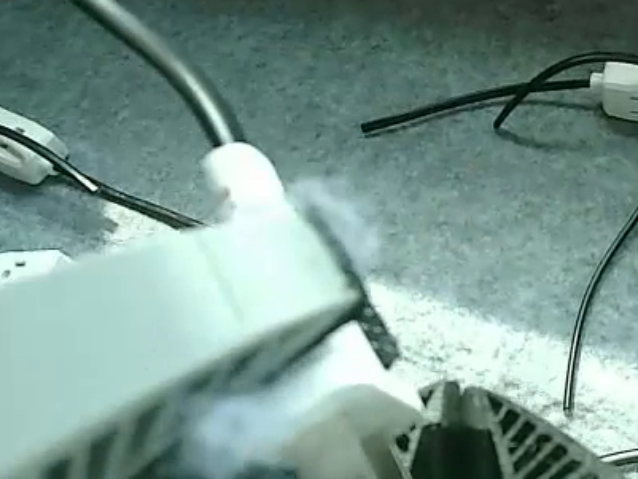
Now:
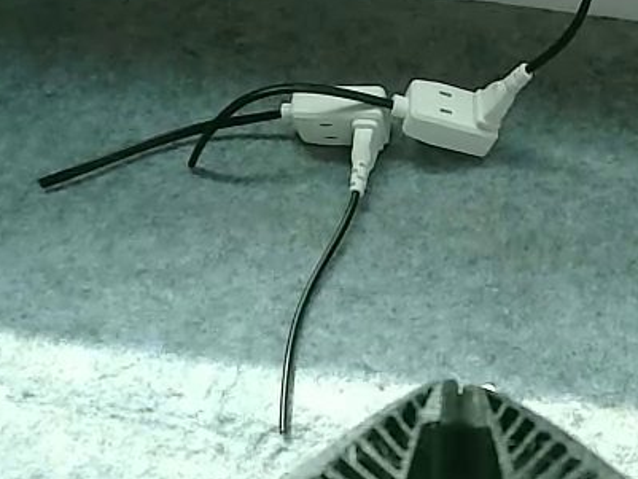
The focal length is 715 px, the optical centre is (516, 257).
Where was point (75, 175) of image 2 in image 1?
[391, 124]
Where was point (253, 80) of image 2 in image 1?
[561, 47]
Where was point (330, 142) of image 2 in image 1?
[634, 117]
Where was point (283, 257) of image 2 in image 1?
[578, 228]
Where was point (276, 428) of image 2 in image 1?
[559, 403]
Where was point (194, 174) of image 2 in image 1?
[498, 135]
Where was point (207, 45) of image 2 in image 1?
[519, 11]
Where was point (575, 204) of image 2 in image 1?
out of view
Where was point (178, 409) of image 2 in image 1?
[467, 365]
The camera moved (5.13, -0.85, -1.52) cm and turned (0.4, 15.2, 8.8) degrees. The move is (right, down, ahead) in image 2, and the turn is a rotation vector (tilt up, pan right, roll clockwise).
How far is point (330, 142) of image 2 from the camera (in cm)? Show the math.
Match in image 1: (634, 117)
Lens distortion: small
Corrected for the turn = (634, 117) rotated by (-0.4, -15.2, -8.8) degrees = (421, 121)
Shift in x = 421 - 330 = 91 px
Pixels from centre = 421 - 516 = -95 px
Depth = (focal length × move right - pixels from centre × move ahead) / shift = (715 × 5.13 - (-95) × (-1.52)) / 91 = (3667.95 - 144.4) / 91 = 3523.55 / 91 = 38.7 cm
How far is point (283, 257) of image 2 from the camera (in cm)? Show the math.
Match in image 1: (578, 228)
Lens distortion: small
Corrected for the turn = (578, 228) rotated by (-0.4, -15.2, -8.8) degrees = (383, 238)
Shift in x = 383 - 283 = 100 px
Pixels from centre = 383 - 516 = -133 px
Depth = (focal length × move right - pixels from centre × move ahead) / shift = (715 × 5.13 - (-133) × (-1.52)) / 100 = (3667.95 - 202.16) / 100 = 3465.79 / 100 = 34.7 cm
